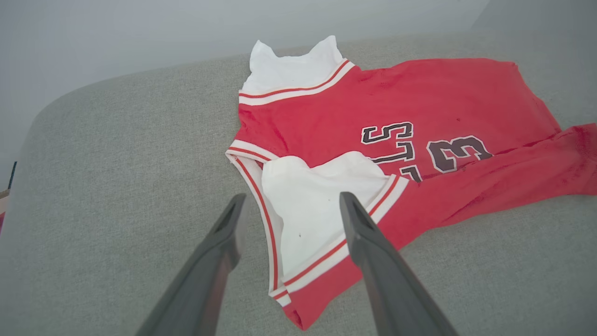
Question: Which is the more faraway one, pixel [487, 262] or pixel [420, 115]?
Answer: pixel [420, 115]

Question: Where along the depth axis is pixel [500, 308], counting from the camera? I need it in m.
Answer: 0.216 m

Question: How far from the camera would you say pixel [124, 89] is? I need it in m.
Answer: 0.327 m

